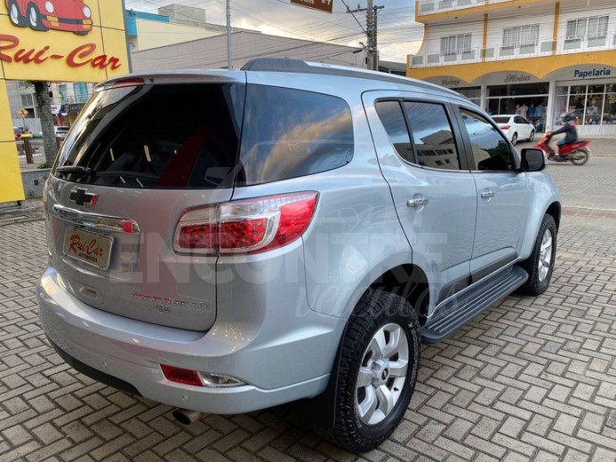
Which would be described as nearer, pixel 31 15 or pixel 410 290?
pixel 410 290

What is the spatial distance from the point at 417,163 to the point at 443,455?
5.14 ft

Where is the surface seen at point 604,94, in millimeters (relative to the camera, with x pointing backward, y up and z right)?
(-28652, 7803, 16926)

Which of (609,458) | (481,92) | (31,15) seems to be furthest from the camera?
(481,92)

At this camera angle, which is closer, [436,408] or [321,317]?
[321,317]

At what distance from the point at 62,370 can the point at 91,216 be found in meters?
1.66

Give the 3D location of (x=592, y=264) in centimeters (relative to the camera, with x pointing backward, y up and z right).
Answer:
(-575, -38, 327)

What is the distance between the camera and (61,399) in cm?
306

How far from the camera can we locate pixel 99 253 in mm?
2284

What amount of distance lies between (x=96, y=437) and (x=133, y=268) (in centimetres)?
116

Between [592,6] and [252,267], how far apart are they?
33462 millimetres

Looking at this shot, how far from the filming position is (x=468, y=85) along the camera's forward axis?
34.1 m

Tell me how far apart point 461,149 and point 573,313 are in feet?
6.59

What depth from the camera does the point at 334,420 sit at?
2.27 metres

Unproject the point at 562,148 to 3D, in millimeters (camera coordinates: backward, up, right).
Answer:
(-16237, 2667, 8243)

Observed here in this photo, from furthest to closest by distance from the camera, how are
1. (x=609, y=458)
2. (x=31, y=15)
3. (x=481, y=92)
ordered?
(x=481, y=92), (x=31, y=15), (x=609, y=458)

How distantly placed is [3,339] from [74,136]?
2.10 metres

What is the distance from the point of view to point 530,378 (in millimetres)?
3272

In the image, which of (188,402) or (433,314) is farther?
(433,314)

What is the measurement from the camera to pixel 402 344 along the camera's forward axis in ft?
8.84

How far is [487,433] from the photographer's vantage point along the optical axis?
8.89 feet

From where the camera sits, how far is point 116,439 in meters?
2.68

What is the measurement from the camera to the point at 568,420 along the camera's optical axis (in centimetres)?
281
